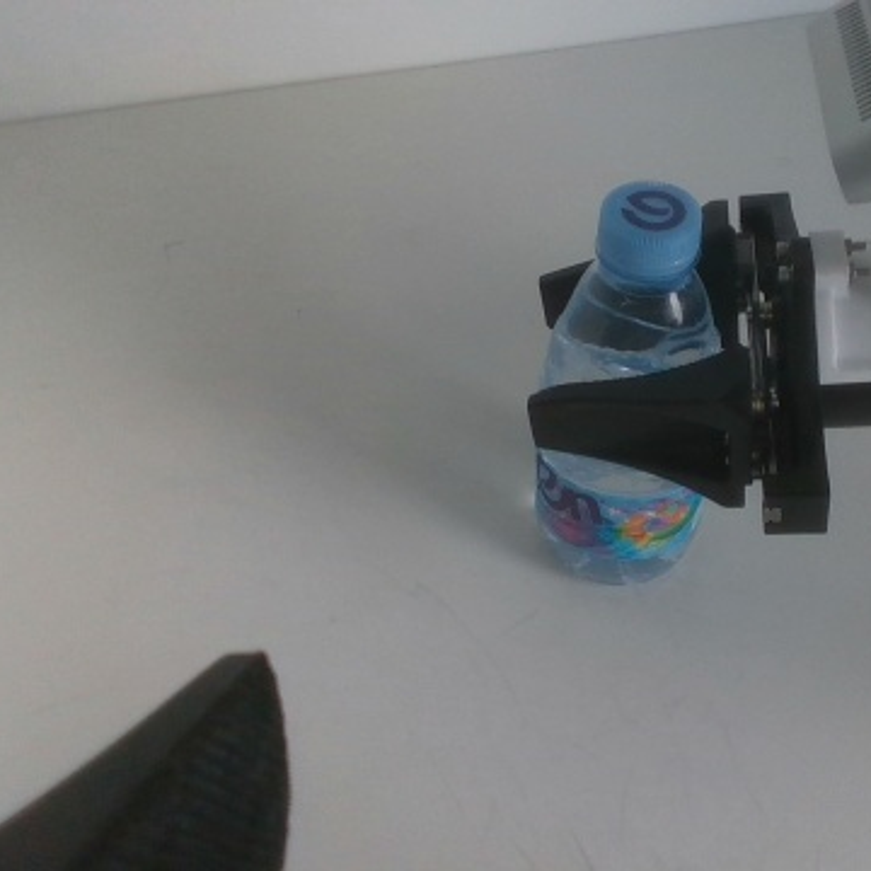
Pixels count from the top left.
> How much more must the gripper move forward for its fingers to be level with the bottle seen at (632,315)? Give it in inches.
8.6 inches
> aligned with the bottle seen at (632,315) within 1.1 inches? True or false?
true
